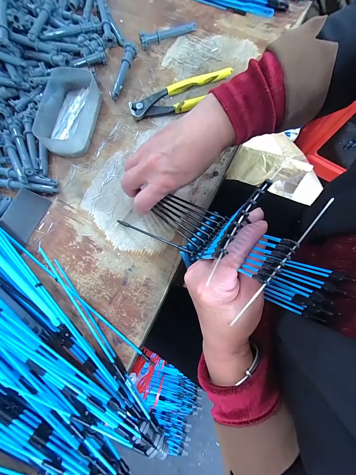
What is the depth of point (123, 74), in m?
0.33
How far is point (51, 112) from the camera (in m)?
0.30
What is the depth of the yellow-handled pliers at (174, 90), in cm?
33.2
